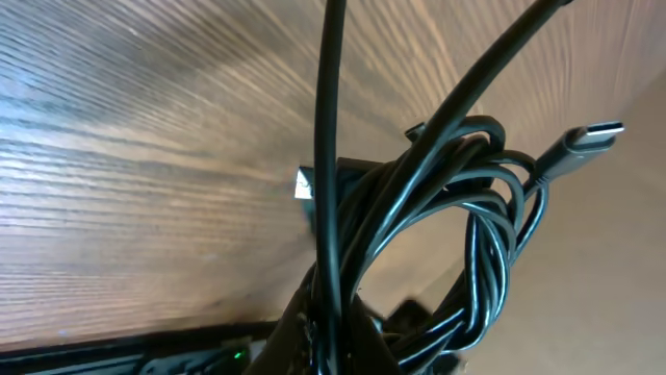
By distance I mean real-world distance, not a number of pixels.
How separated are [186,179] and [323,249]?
6.74 inches

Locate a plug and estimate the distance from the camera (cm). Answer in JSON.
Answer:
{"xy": [593, 135], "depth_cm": 11.7}

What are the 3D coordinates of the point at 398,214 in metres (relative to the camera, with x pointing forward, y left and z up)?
(0.098, -0.019, -0.007)

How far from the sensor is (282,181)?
0.278 meters

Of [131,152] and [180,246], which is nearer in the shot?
[131,152]

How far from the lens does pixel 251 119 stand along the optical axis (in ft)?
0.721

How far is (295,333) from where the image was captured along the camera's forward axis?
0.068m

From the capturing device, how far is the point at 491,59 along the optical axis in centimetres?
9.3

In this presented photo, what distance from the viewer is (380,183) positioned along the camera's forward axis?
0.344 feet

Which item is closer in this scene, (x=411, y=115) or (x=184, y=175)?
(x=184, y=175)

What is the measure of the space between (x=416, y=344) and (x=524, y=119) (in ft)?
1.337

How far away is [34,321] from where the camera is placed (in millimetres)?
237

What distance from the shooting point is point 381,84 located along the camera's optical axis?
0.863ft

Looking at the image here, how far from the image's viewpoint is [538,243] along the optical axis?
715 millimetres

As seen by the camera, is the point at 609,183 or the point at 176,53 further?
the point at 609,183

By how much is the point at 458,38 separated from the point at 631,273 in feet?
2.085

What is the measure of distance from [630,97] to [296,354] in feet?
2.854

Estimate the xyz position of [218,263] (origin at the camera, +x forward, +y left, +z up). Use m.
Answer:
(0.307, 0.105, -0.068)
